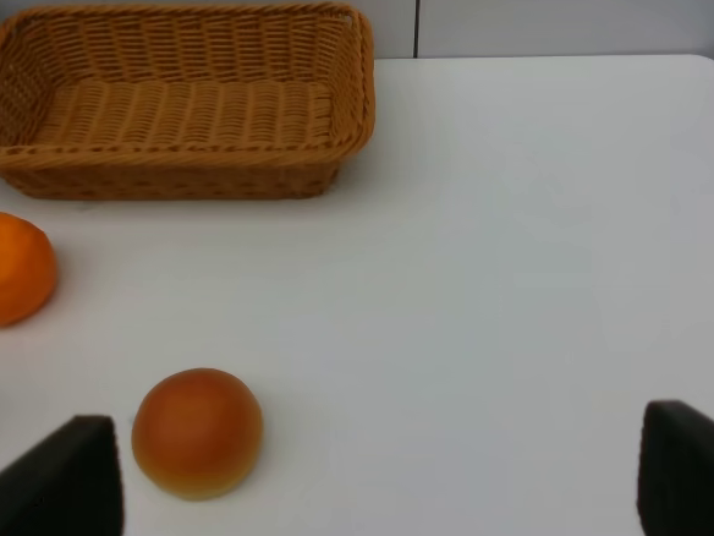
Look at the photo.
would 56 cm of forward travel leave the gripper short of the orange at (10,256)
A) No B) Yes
A)
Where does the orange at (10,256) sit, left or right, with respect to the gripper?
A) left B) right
A)
